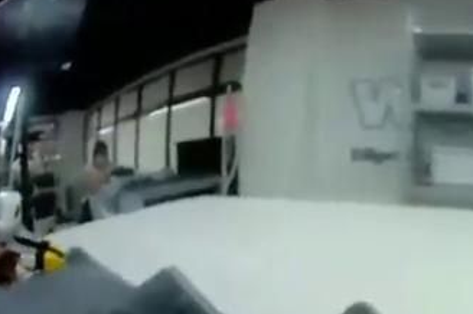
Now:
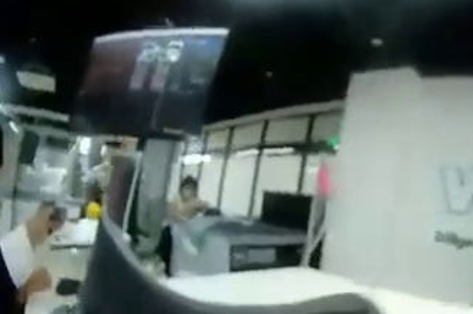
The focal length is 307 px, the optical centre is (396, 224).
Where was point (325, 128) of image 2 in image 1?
[232, 68]
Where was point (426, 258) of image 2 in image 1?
[345, 178]
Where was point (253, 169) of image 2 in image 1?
[165, 124]
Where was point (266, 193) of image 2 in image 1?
[179, 145]
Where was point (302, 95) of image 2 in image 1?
[205, 38]
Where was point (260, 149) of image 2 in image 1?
[169, 103]
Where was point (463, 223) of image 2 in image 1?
[380, 137]
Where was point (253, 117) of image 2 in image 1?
[158, 71]
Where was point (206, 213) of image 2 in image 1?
[119, 174]
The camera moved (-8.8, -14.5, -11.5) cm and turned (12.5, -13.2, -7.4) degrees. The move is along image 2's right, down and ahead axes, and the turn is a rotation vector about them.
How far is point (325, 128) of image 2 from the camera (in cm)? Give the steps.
Same point in image 1: (232, 68)
Lens distortion: too large to triangulate
Depth ≈ 401.6 cm
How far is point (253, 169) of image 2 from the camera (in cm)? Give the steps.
Same point in image 1: (165, 124)
Lens distortion: too large to triangulate
Depth ≈ 456.2 cm
